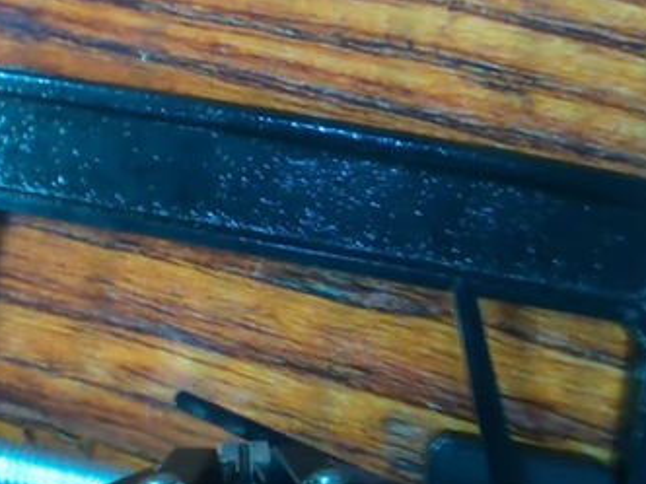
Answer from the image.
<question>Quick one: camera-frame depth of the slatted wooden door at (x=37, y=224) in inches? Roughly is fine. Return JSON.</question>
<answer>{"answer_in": null}</answer>
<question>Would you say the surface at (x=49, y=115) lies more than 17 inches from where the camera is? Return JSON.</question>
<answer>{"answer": false}</answer>
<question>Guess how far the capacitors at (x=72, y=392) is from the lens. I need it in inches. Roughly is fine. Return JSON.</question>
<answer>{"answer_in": null}</answer>
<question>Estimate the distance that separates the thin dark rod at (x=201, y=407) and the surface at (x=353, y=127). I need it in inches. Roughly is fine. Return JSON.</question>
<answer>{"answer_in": 4}</answer>
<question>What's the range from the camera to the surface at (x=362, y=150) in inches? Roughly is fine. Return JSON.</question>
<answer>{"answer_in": 11}</answer>
